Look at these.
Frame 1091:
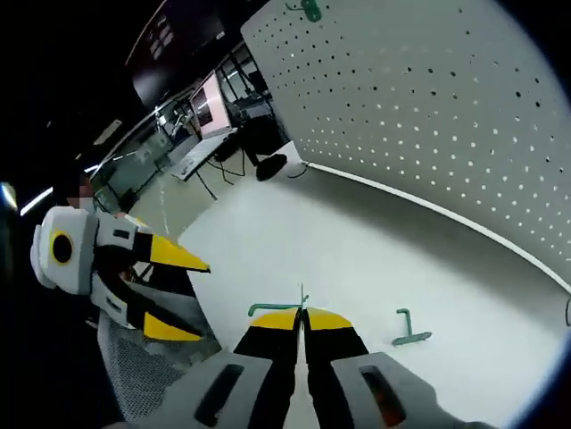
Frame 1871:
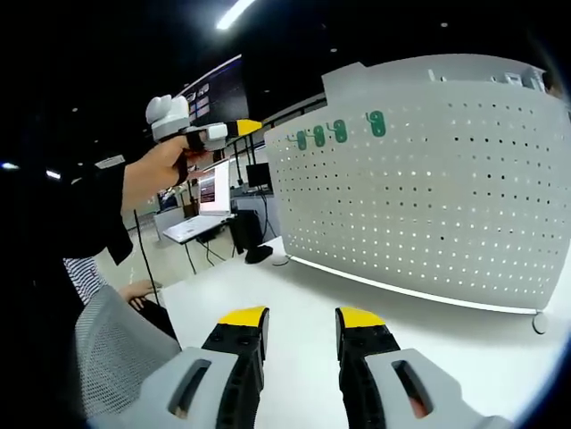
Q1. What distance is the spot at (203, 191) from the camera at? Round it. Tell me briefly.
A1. Close to 88 centimetres.

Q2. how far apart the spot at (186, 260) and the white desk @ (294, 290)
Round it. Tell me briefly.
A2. Close to 287 centimetres.

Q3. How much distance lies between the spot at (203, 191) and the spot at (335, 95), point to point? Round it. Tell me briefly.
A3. They're about 277 centimetres apart.

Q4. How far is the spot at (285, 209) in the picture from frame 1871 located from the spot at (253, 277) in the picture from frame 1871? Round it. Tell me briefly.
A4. 20 centimetres

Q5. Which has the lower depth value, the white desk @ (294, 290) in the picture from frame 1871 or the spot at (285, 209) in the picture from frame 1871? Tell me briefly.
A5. The white desk @ (294, 290) in the picture from frame 1871, I think.

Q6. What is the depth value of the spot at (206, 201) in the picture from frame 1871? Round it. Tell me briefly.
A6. That's 86 centimetres.

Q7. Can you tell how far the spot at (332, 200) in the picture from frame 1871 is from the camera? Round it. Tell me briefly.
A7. It's roughly 39 centimetres from the lens.

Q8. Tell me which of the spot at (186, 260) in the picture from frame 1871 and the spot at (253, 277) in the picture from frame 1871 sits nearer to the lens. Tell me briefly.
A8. The spot at (253, 277) in the picture from frame 1871 is closer.

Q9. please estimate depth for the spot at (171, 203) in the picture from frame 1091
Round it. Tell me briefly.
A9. It's 310 centimetres away.

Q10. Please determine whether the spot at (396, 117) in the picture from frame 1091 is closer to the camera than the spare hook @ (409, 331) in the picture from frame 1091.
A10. no

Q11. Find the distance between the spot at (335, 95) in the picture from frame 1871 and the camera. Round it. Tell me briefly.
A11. The camera is 257 centimetres from the spot at (335, 95) in the picture from frame 1871.

